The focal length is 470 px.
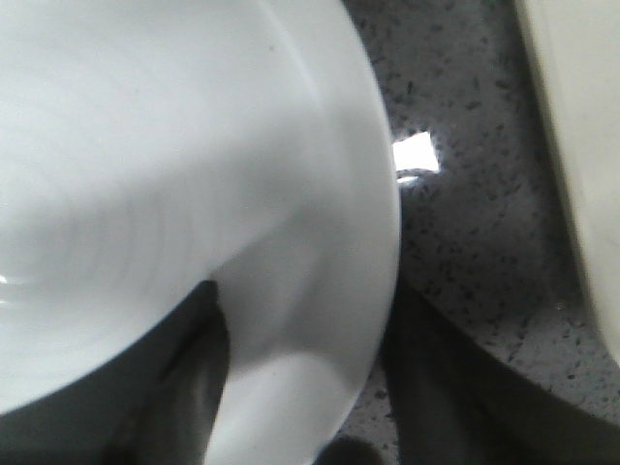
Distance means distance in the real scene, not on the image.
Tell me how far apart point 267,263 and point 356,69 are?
0.162ft

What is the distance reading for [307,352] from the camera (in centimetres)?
11.7

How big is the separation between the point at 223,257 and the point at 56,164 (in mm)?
43

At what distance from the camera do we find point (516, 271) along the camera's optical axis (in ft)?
0.400

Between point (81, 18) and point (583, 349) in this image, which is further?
point (583, 349)

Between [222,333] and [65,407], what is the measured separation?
44mm

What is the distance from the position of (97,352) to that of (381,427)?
77 millimetres

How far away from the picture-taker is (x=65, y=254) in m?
0.112

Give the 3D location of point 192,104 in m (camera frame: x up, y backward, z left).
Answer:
(0.024, -0.107, 0.027)

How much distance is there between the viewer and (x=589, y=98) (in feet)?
0.362

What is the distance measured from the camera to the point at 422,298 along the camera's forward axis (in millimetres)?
107

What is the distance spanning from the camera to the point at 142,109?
0.107 metres

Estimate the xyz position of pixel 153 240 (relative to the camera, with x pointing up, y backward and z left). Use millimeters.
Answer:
(-7, -112, 37)

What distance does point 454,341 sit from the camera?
91mm

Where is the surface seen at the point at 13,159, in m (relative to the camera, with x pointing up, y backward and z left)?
(0.012, -0.107, 0.067)

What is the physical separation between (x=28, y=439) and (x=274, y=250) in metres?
0.061

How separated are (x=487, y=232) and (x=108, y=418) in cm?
9.2

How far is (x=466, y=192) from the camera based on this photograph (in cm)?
11.6

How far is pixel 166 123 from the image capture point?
0.108 metres
